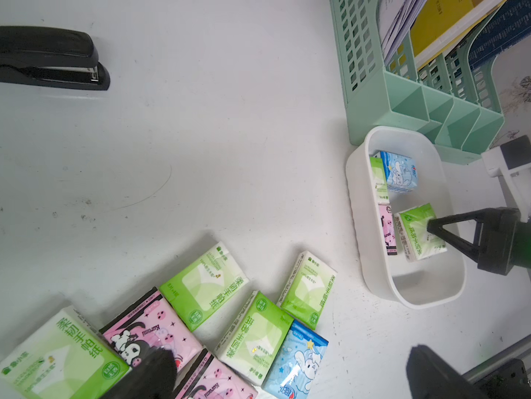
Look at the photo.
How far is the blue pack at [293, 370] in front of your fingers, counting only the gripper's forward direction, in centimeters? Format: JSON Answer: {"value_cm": 10.9}
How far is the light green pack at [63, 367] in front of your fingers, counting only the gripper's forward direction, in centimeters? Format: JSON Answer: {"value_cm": 6.3}
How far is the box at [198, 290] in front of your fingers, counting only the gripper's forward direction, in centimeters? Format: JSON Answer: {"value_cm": 13.0}
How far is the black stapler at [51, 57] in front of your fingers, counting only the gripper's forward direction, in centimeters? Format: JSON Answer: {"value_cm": 20.8}
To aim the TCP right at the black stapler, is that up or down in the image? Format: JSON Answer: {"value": "up"}
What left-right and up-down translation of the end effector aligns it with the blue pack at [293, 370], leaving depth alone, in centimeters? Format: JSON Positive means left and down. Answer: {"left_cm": -0.1, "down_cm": 17.4}
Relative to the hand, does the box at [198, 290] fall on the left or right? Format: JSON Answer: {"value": "left"}
